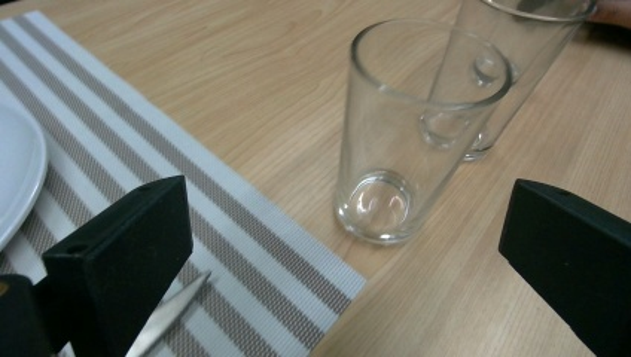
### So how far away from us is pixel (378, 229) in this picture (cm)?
18.4 centimeters

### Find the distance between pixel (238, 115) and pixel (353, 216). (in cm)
13.6 centimeters

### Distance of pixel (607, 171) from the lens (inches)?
9.6 inches

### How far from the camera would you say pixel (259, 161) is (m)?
0.235 meters

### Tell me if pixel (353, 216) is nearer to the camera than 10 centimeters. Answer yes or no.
No

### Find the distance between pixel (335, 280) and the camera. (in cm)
18.4 centimeters

